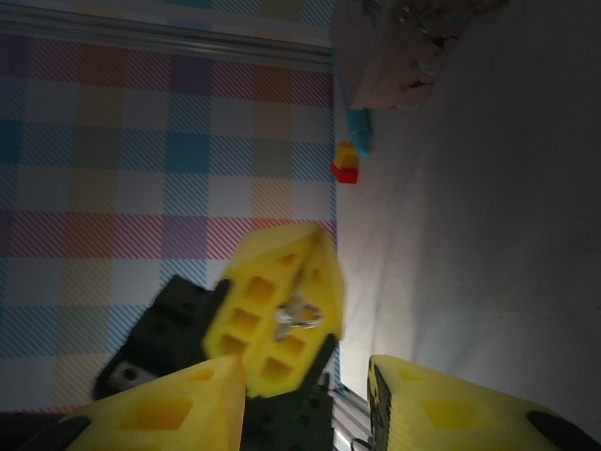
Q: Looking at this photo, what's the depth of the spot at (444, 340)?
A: 40.0 centimetres
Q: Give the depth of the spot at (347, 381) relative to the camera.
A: 66.9 centimetres
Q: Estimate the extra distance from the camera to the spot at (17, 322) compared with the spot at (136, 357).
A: 50.7 centimetres
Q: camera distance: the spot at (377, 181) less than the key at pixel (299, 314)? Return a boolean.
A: false
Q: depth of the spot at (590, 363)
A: 24.6 centimetres
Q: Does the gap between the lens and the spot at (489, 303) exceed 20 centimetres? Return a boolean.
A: true
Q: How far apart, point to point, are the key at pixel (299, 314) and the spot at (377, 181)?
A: 46.4 centimetres
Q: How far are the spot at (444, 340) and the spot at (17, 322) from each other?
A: 70.9 centimetres
